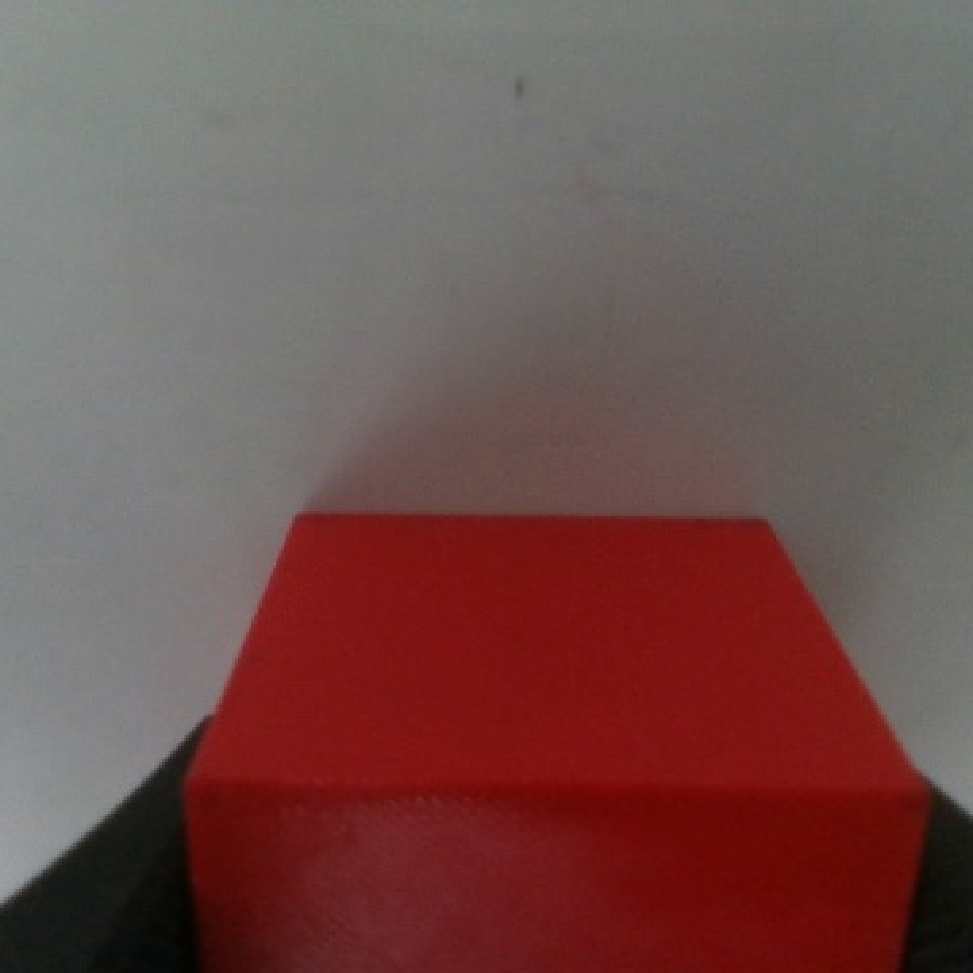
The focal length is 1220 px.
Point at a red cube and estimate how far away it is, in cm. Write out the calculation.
Location: (550, 709)
Edges: (204, 743), (898, 743)
Apparent span = 898 − 204 = 694 px
Actual span ≈ 5.4 cm
Distance = focal length × actual span ÷ apparent span = 1220 × 5.4 ÷ 694 = 9.5 cm
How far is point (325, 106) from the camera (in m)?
0.123
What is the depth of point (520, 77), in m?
0.122
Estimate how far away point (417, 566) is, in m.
0.125
